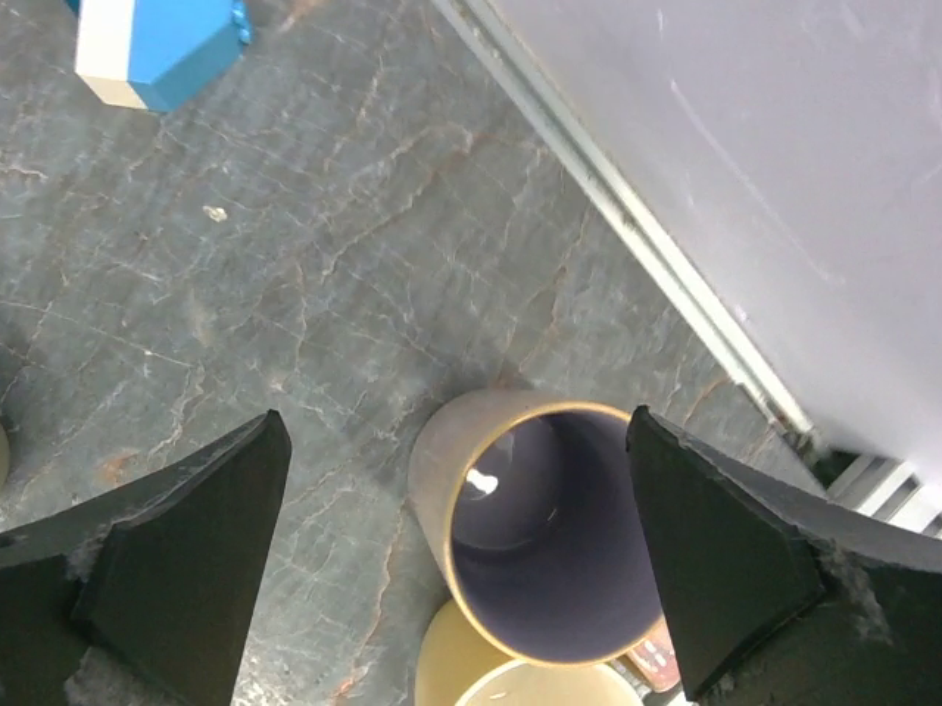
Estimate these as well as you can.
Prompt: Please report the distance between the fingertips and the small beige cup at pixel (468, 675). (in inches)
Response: 4.5

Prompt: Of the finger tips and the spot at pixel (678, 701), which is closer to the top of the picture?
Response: the finger tips

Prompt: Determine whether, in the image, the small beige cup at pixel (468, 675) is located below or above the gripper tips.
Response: below

